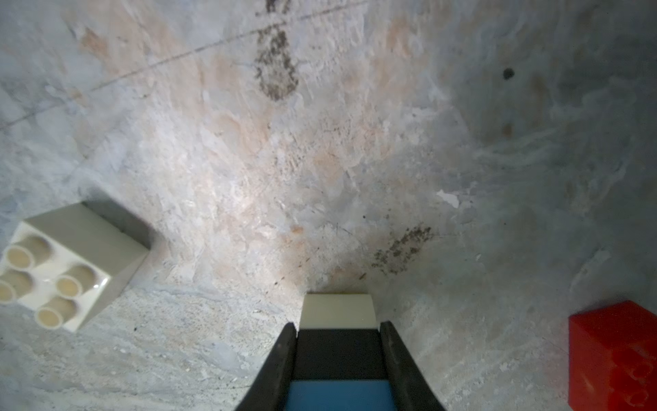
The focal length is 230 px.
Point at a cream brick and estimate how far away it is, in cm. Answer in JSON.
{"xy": [337, 309], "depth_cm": 9.9}
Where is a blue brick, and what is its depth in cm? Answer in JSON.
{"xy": [339, 394], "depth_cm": 6.7}
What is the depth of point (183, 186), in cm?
9.4
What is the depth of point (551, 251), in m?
0.108
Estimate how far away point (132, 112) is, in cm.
8.6
